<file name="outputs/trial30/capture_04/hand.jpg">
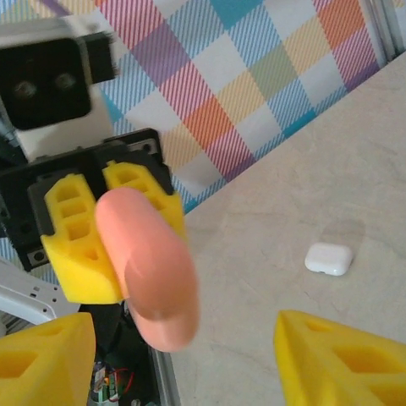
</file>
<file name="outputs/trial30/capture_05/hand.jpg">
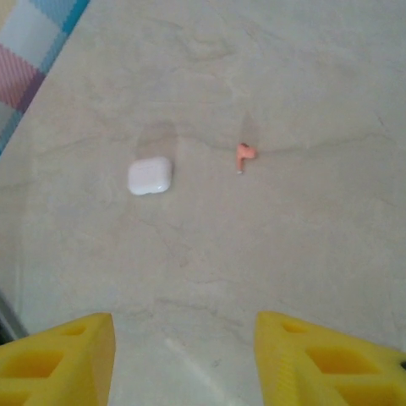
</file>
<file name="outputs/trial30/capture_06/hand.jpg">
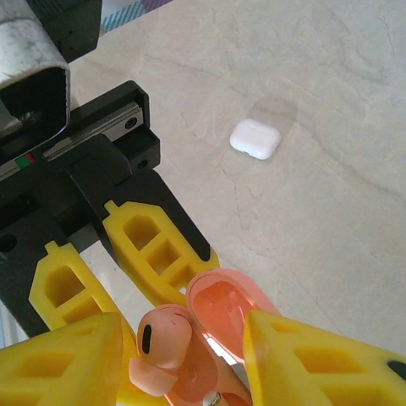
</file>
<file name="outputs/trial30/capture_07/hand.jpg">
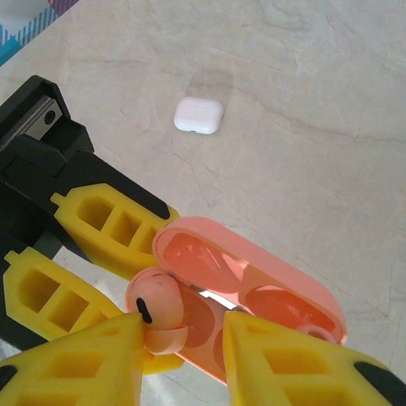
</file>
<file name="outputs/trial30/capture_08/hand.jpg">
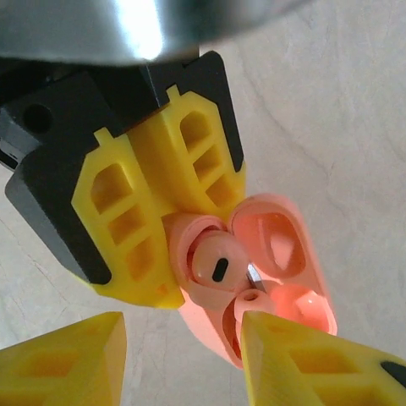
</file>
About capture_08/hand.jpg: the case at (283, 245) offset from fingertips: right: 1.2 inches, up: 0.6 inches, forward: 0.7 inches
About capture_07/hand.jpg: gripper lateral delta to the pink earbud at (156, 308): left: 0.3 inches
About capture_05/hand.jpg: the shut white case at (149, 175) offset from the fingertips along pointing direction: 12.1 inches
